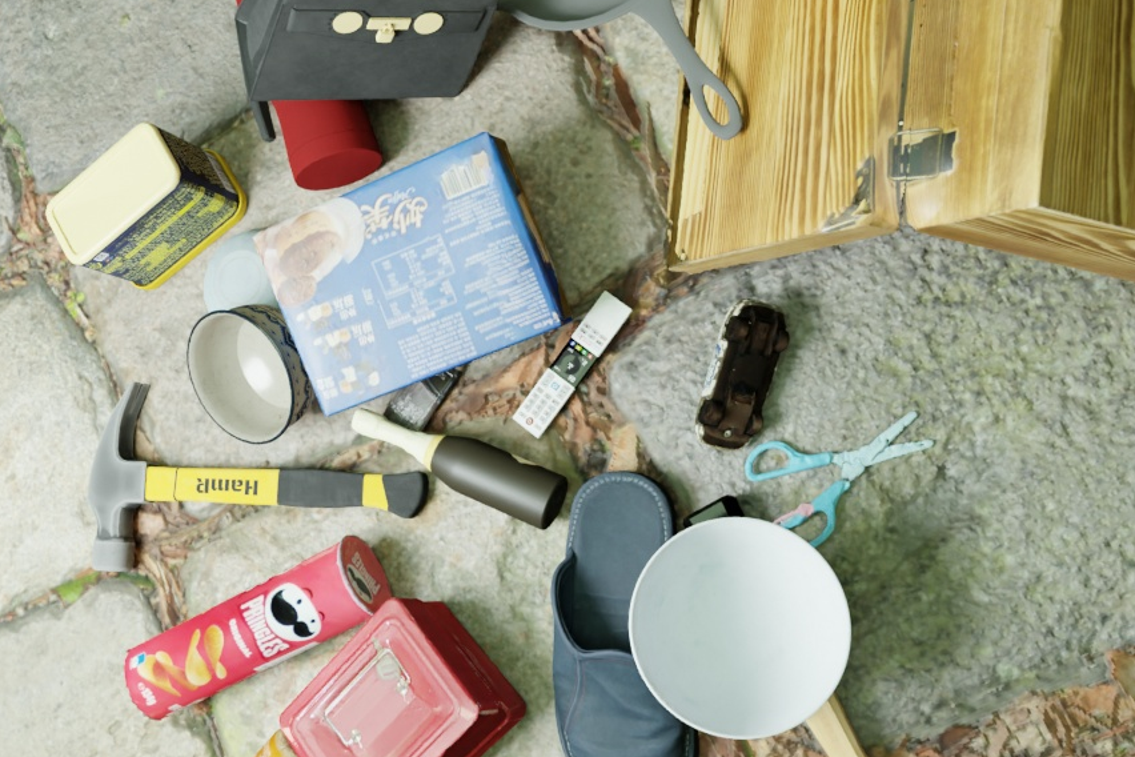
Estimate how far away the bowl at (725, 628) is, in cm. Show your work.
Opposite edges: (628, 628), (850, 628)
Actual span parallel to the image plane ≈ 15.2 cm
Apparent span = 850 − 628 = 222 px
Focal length ≈ 1220 px
Distance from the camera = focal length × actual span / apparent span = 1220 × 15.2 / 222 = 83.5 cm
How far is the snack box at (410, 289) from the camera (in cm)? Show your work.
Opposite edges: (287, 324), (534, 225)
Actual span parallel to the image plane ≈ 20.7 cm
Apparent span = √((534 − 287)² + (324 − 225)²) = 266 px
Distance from the camera = focal length × actual span / apparent span = 1220 × 20.7 / 266 = 94.9 cm
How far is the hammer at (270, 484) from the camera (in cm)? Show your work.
Opposite edges: (111, 414), (420, 510)
Actual span parallel to the image plane ≈ 28.0 cm
Apparent span = √((420 − 111)² + (510 − 414)²) = 324 px
Distance from the camera = focal length × actual span / apparent span = 1220 × 28.0 / 324 = 105.4 cm
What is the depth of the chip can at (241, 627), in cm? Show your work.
Opposite edges: (130, 697), (382, 566)
Actual span parallel to the image plane ≈ 23.8 cm
Apparent span = √((382 − 130)² + (697 − 566)²) = 284 px
Distance from the camera = focal length × actual span / apparent span = 1220 × 23.8 / 284 = 102.2 cm
